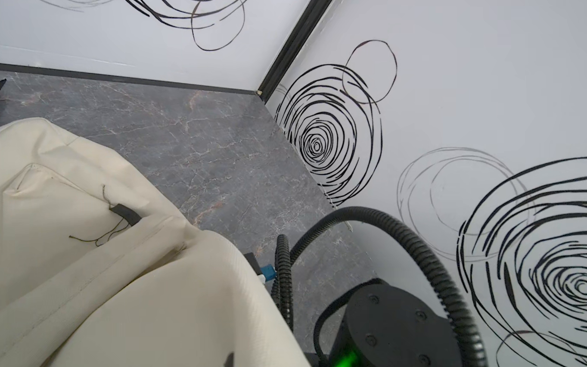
(1) Pixel <387, 340>: more than 10 cm from the lens or not?
a. Yes b. No
Solution: a
(2) Which is closest to the camera between pixel <123, 26> and pixel <484, 60>?
a. pixel <123, 26> b. pixel <484, 60>
Solution: a
(3) Nearer to camera: pixel <357, 50>, or pixel <145, 45>?
a. pixel <145, 45> b. pixel <357, 50>
Solution: a
(4) In three-dimensional space, how far apart are pixel <186, 18> and pixel <123, 26>?
a. 12 cm b. 17 cm
Solution: a
(5) how far apart pixel <145, 45> and pixel <211, 46>
a. 7 cm b. 30 cm c. 14 cm d. 65 cm
Solution: c
(6) what depth is pixel <186, 18> at
a. 28 cm b. 7 cm c. 54 cm d. 14 cm
Solution: c
(7) what is distance of pixel <211, 46> to the camera
a. 41 cm b. 62 cm c. 27 cm d. 18 cm
Solution: b
